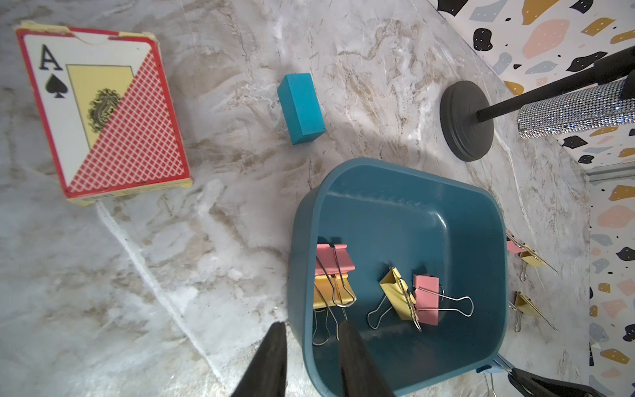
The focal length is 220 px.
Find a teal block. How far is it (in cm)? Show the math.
Pixel: (301, 108)
Edge pixels: (283, 112), (318, 102)
Size in the image = √((318 - 283)² + (112 - 102)²) = 36 px
Physical size ≈ 3.3 cm
Distance from the camera = focal length × physical size / size in the image = 220 × 3.3 / 36 = 20.2 cm
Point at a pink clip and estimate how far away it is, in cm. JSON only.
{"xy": [426, 299], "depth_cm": 25.3}
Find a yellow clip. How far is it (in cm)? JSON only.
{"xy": [395, 292], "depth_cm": 23.2}
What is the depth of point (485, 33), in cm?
37.7
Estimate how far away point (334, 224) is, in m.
0.223
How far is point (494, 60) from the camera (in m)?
0.417
